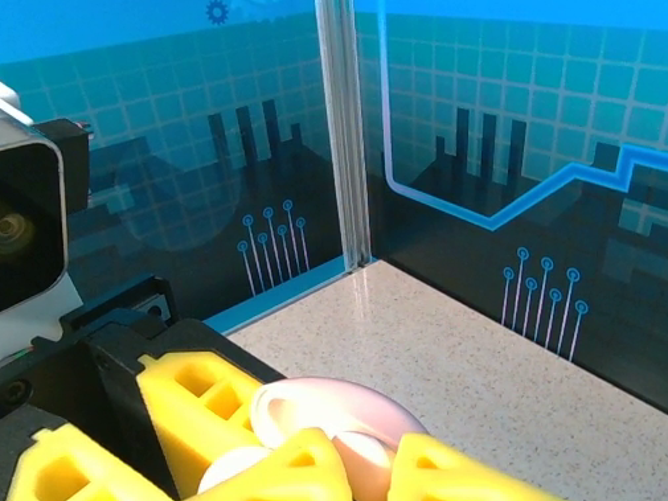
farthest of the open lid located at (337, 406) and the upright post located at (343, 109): the upright post
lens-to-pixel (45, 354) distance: 0.133m
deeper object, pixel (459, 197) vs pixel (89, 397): pixel (459, 197)
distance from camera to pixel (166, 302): 0.173m
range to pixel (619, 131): 0.513m
